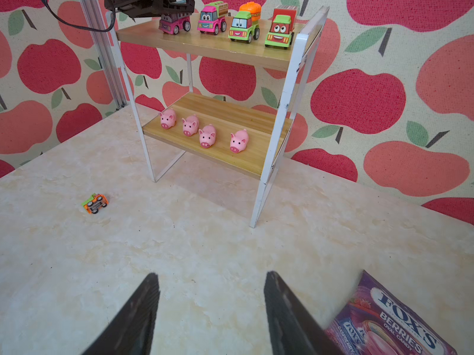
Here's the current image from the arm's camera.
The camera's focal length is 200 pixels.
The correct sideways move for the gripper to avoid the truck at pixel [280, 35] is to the left.
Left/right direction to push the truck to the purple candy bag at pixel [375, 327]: right.
